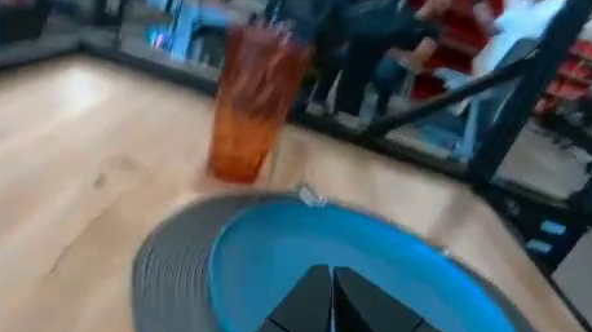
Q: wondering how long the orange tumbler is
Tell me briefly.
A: It's about 16.9 centimetres long.
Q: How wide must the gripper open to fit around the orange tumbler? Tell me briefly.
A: Close to 7.7 centimetres.
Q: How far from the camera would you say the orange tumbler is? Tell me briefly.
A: Maybe 41.8 centimetres.
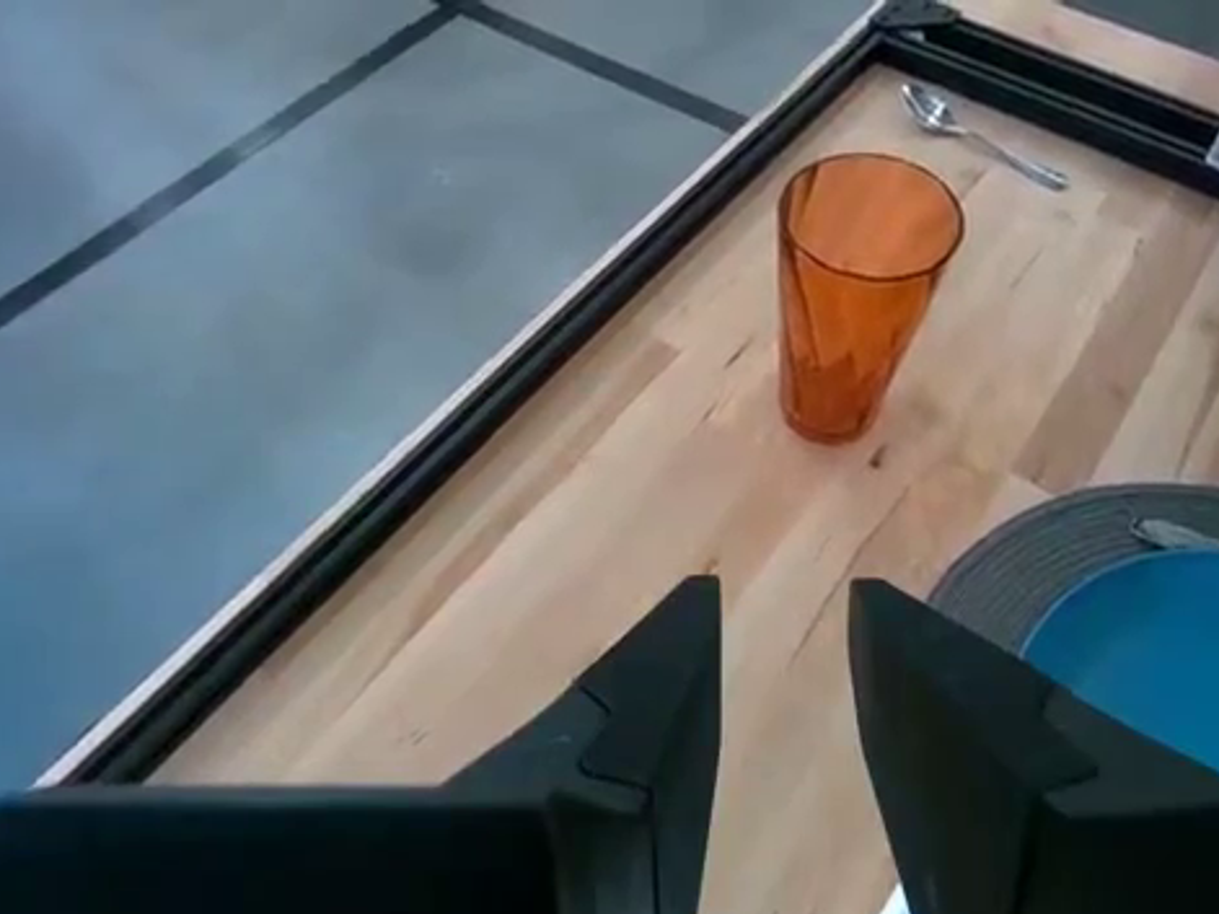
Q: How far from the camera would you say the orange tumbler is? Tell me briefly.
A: Maybe 45.8 centimetres.
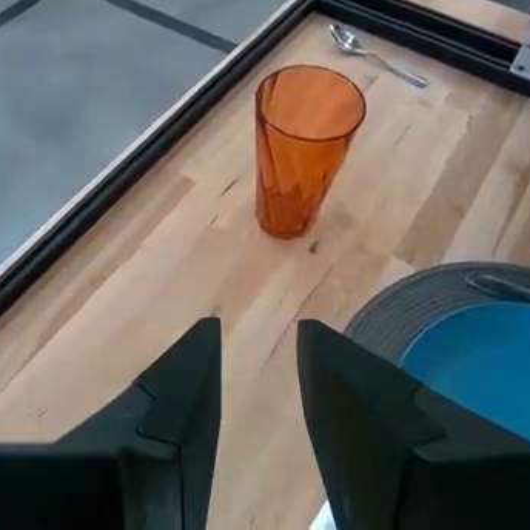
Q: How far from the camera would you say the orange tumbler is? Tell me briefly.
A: Maybe 45.4 centimetres.
